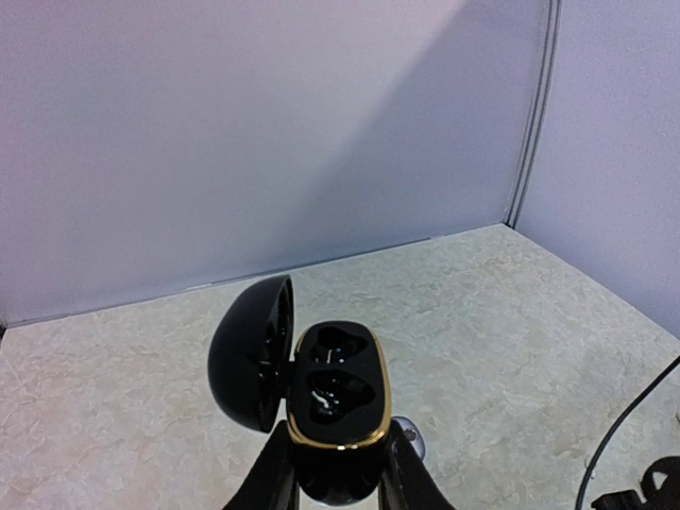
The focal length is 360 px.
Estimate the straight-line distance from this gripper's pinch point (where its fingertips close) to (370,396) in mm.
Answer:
23

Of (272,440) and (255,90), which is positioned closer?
(272,440)

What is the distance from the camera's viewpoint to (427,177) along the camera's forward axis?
0.71m

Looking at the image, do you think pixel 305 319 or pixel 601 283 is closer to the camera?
pixel 305 319

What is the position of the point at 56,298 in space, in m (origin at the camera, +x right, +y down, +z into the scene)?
(-0.454, 0.078, 0.462)

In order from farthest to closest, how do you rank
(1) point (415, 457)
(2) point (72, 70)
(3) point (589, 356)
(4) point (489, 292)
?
1. (4) point (489, 292)
2. (3) point (589, 356)
3. (2) point (72, 70)
4. (1) point (415, 457)

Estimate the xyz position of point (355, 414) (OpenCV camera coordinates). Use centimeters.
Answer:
(0.4, 3.7, 7.5)

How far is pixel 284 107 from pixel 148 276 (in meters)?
0.34

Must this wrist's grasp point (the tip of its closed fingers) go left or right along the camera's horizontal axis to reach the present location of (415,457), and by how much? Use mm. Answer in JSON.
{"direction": "right", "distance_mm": 18}

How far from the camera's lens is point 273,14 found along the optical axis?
1.419ft

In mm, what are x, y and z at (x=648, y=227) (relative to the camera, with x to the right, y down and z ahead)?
(675, -47, 581)

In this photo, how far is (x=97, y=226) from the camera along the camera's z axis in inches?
17.81

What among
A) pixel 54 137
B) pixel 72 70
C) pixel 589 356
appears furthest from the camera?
pixel 589 356

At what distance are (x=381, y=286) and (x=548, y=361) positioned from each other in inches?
11.80

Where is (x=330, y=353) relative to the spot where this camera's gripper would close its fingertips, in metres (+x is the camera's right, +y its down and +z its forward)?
(-0.002, -0.025, 0.002)

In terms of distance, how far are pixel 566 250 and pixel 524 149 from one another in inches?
11.10

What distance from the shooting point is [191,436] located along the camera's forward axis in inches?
13.08

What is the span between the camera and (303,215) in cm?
61.8

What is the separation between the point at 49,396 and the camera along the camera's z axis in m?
0.33

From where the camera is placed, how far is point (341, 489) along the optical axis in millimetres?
72

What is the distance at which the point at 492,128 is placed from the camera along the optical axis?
0.74 meters

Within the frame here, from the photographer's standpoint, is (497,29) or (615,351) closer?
(615,351)

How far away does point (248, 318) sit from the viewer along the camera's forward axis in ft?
0.27

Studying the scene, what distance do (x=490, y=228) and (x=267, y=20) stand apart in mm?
695

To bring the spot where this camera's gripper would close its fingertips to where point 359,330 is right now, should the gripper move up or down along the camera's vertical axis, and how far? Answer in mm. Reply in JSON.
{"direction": "up", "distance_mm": 29}

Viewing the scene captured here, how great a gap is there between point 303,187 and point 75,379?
0.45 metres

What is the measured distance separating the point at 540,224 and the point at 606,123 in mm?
323
